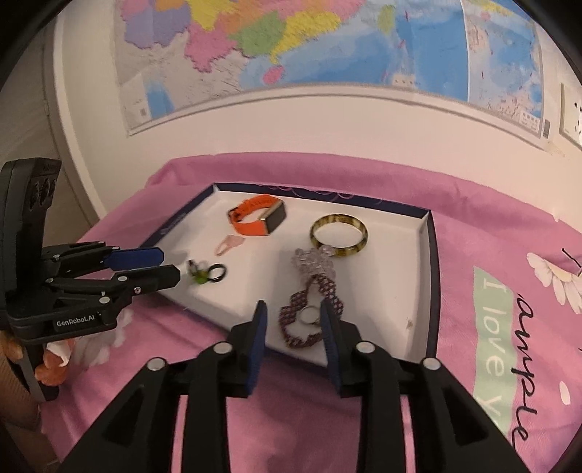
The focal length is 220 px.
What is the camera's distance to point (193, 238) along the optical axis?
0.865ft

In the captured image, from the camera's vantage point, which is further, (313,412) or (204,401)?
(313,412)

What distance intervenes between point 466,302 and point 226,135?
442mm

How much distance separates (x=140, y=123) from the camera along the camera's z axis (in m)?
0.421

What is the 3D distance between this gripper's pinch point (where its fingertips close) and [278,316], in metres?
0.050

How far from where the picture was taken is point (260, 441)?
10.4cm

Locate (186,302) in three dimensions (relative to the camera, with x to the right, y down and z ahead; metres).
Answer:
(-0.101, 0.048, 0.193)

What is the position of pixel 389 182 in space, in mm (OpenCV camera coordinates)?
(136, -97, 280)

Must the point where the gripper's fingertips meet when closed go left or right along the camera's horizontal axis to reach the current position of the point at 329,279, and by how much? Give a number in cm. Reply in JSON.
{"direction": "right", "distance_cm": 2.7}

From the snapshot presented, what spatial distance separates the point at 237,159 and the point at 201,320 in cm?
30.5

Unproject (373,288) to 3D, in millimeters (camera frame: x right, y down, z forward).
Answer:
(70, 32, 183)

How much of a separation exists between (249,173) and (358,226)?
226 mm

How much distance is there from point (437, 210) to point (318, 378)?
0.270 metres

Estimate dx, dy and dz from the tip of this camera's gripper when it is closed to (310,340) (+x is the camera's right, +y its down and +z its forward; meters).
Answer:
(0.012, 0.028, 0.026)

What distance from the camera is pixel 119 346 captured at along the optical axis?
0.157 m

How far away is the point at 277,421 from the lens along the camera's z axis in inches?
4.48

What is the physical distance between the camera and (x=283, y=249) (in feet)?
0.755

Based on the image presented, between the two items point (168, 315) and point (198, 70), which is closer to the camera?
point (168, 315)

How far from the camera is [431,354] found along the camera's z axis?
0.355ft

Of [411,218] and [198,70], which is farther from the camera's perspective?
[198,70]

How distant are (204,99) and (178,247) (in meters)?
0.290

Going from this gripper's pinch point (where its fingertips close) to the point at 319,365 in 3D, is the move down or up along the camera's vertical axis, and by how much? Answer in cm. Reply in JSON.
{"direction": "down", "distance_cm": 2.8}

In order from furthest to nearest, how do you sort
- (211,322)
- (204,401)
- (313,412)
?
(211,322) → (313,412) → (204,401)

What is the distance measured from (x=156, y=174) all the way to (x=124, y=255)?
0.423 meters

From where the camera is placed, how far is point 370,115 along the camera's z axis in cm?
25.0

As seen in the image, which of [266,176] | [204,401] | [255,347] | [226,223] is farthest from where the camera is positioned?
[266,176]

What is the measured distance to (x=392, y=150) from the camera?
0.271 metres
